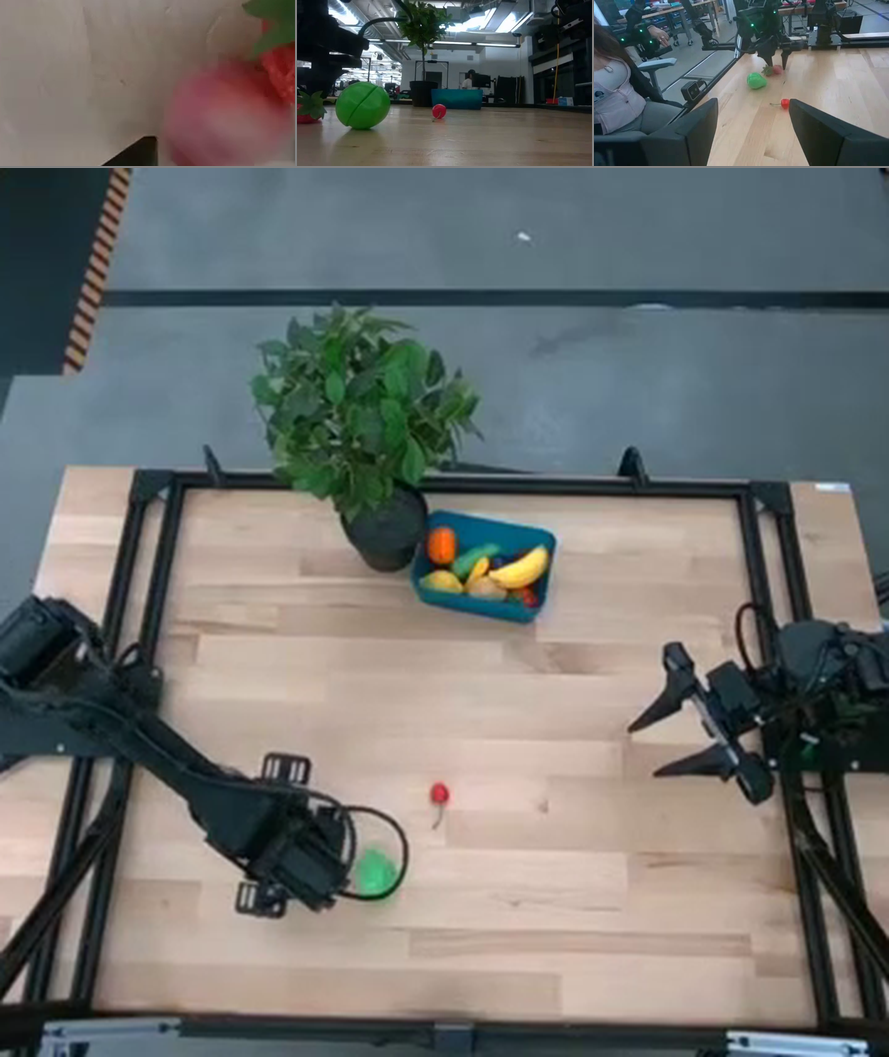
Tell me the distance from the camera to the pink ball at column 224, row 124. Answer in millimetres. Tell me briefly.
89 mm or so.
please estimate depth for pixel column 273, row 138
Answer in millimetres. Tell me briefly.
The depth is 89 mm.
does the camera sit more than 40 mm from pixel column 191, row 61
yes
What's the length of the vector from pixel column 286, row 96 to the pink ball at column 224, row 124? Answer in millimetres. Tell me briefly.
About 17 mm apart.
